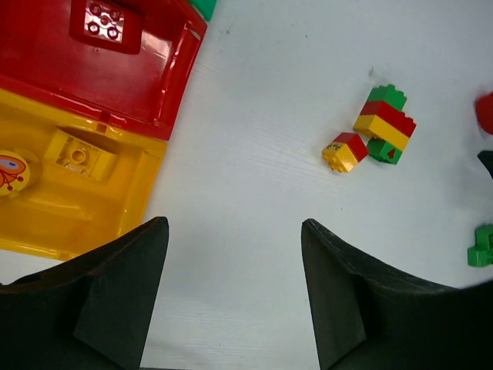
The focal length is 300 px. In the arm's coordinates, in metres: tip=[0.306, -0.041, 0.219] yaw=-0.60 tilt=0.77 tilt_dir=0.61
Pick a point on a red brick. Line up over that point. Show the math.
Red brick: at (105, 20)
Going straight down, the gripper lands at: (181, 174)
Offset right in the picture: about -0.067 m
Offset up in the picture: about 0.147 m
Picture right, in the arm's axes = (cos(yaw), sin(yaw)) = (cos(-0.60), sin(-0.60)) = (0.825, -0.565)
Picture up, in the arm's axes = (-sin(yaw), cos(yaw)) = (0.565, 0.825)
Move = offset right * picture right + offset up * picture up = -0.067 * (0.825, -0.565) + 0.147 * (0.565, 0.825) = (0.028, 0.159) m
New position = tip + move = (0.306, -0.041) + (0.028, 0.159) = (0.334, 0.118) m
Distance to move = sqrt(0.028^2 + 0.159^2) = 0.161 m
Lined up before moving (within 0.02 m)? 0.161 >= 0.02, so no
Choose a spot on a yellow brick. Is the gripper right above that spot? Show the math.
Yellow brick: at (77, 154)
Going straight down, the gripper lands at: (181, 174)
Offset right in the picture: about -0.101 m
Offset up in the picture: about 0.025 m
Picture right, in the arm's axes = (cos(yaw), sin(yaw)) = (cos(-0.60), sin(-0.60)) = (0.825, -0.565)
Picture up, in the arm's axes = (-sin(yaw), cos(yaw)) = (0.565, 0.825)
Move = offset right * picture right + offset up * picture up = -0.101 * (0.825, -0.565) + 0.025 * (0.565, 0.825) = (-0.069, 0.078) m
New position = tip + move = (0.306, -0.041) + (-0.069, 0.078) = (0.237, 0.037) m
Distance to move = sqrt((-0.069)^2 + 0.078^2) = 0.104 m
Lined up (within 0.02 m)? 0.104 >= 0.02, so no
